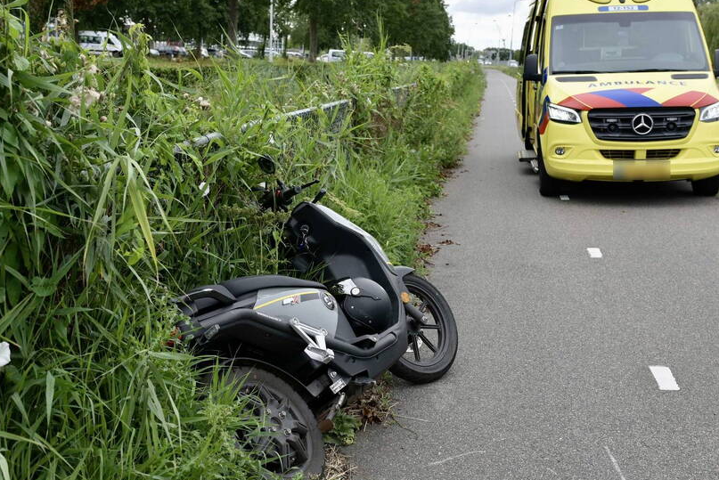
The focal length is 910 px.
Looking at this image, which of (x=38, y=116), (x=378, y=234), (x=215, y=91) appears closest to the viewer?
(x=38, y=116)

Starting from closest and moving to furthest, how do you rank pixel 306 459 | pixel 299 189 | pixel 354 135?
pixel 306 459, pixel 299 189, pixel 354 135

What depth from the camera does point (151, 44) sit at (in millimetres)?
3819

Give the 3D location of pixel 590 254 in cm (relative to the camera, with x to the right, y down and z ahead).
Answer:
(205, 13, 802)

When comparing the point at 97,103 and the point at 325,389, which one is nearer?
the point at 97,103

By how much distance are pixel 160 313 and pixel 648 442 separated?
234 cm

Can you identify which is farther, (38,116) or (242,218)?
(242,218)

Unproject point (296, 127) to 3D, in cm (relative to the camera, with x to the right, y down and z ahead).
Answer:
(-40, -71, 575)

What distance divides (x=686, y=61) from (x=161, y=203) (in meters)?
8.98

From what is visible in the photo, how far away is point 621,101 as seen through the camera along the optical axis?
10.2 m

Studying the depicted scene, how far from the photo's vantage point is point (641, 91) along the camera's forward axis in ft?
33.6

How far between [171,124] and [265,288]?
816mm

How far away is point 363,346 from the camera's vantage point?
13.7 ft

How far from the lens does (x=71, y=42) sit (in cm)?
324

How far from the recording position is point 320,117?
22.7 feet

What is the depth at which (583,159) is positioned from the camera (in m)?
10.4

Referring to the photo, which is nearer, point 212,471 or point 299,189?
point 212,471

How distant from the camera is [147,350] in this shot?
3045mm

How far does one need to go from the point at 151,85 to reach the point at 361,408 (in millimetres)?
1844

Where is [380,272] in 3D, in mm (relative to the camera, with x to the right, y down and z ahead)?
(108, 162, 4581)

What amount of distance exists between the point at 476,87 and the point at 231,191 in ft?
142

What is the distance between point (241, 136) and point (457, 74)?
1152 inches

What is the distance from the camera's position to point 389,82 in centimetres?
1085
